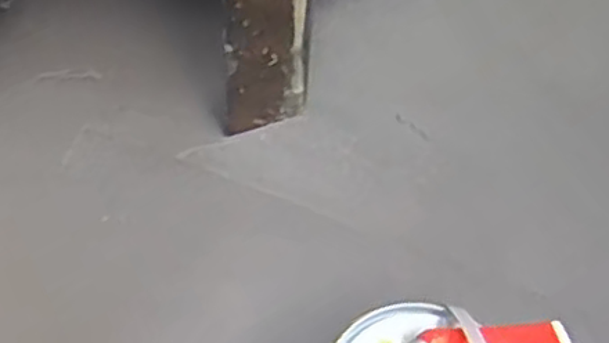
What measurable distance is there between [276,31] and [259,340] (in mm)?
286

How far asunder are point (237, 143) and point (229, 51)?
120 millimetres

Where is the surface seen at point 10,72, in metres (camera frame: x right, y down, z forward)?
(-0.322, -0.107, 0.848)

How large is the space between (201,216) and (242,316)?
0.101 meters

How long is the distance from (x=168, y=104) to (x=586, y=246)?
451 mm

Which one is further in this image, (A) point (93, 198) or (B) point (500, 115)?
(B) point (500, 115)

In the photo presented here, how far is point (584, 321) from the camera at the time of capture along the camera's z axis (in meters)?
0.881

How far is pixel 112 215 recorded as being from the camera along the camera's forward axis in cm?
76.8

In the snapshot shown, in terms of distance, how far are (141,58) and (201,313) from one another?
0.968 feet

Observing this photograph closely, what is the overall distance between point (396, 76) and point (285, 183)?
0.593 ft

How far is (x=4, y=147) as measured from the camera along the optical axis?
77.8cm

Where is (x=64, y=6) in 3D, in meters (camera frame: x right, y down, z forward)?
(-0.275, -0.188, 0.885)

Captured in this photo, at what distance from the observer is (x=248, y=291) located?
0.768 metres

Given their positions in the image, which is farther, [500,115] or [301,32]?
[500,115]

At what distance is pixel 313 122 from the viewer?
87.2 centimetres

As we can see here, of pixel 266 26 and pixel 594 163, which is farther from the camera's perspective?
pixel 594 163

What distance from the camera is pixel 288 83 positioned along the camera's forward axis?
80.8cm

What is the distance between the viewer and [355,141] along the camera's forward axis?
2.916ft

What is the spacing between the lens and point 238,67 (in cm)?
75.9

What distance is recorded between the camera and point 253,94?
797 mm

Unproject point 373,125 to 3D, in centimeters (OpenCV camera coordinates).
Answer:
(7.4, -5.2, 89.3)
